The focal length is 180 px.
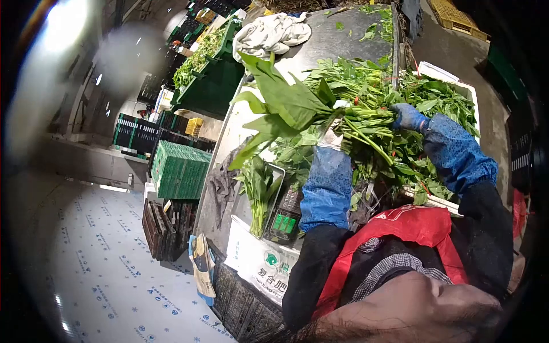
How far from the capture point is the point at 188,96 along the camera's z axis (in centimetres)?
158.5

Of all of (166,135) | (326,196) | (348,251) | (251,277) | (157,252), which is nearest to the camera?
(348,251)

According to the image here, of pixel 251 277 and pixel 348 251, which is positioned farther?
pixel 251 277

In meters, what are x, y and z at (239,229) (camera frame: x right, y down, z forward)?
(-0.216, 0.358, 1.026)

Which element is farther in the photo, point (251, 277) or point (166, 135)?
point (166, 135)

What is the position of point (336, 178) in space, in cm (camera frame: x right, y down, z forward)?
(15.2, 1.6, 40.9)

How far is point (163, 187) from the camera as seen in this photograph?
1319mm

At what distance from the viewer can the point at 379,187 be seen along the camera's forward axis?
634 millimetres

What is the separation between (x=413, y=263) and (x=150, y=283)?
1.962 m

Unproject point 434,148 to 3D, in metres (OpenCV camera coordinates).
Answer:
(0.362, -0.052, 0.270)

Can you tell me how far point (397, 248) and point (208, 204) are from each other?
1321 mm

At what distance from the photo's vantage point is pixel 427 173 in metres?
0.531

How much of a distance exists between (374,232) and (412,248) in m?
0.073

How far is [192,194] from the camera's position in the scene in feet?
5.226

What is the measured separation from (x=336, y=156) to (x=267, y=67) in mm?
258

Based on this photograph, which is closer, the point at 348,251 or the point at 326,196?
the point at 348,251

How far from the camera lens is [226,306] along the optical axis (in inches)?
37.85

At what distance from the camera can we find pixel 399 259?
16.5 centimetres

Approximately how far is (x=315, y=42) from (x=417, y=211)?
115.0 centimetres

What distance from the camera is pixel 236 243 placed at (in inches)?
40.06

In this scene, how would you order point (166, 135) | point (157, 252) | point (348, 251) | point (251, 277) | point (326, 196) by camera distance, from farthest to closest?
point (166, 135), point (157, 252), point (251, 277), point (326, 196), point (348, 251)

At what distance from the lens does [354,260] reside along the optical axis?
0.790 feet

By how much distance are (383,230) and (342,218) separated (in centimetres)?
18.3
